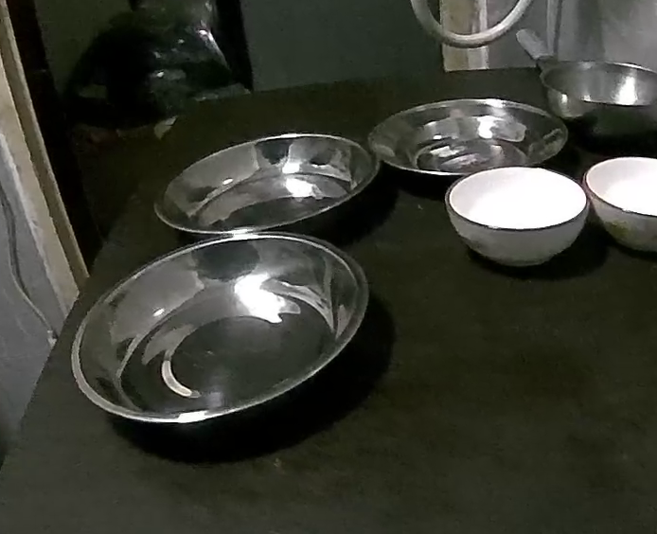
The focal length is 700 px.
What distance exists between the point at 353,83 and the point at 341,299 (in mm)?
452

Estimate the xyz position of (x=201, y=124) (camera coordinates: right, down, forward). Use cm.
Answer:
(-14.0, -15.5, 74.4)

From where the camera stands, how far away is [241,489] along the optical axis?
0.313 m

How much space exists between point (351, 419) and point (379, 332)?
6.9 centimetres

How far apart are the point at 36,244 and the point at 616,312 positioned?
1.068 meters

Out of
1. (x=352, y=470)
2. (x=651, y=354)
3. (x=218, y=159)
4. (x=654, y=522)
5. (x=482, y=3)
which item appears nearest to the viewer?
(x=654, y=522)

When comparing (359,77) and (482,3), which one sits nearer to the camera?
(482,3)

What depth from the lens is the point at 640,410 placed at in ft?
1.022

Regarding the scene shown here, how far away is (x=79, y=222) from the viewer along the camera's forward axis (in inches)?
51.30

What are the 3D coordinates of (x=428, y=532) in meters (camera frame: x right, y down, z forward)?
(0.040, 0.110, 0.275)

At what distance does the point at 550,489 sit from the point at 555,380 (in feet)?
0.237

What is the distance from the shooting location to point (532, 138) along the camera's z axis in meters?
0.563

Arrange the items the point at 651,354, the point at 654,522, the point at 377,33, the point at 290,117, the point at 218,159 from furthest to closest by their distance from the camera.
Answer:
the point at 377,33 > the point at 290,117 > the point at 218,159 > the point at 651,354 > the point at 654,522

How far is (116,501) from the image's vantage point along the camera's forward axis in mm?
318

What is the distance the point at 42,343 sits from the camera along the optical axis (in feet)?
4.266

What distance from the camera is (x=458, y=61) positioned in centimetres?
105.2

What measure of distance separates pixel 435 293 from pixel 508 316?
4.9 centimetres

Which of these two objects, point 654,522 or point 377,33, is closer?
point 654,522

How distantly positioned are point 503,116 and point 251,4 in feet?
2.973

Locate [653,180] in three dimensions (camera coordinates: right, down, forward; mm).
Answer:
(220, -66, 446)

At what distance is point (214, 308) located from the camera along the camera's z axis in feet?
1.394

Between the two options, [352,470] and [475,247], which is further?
[475,247]

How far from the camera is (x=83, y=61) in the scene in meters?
1.967
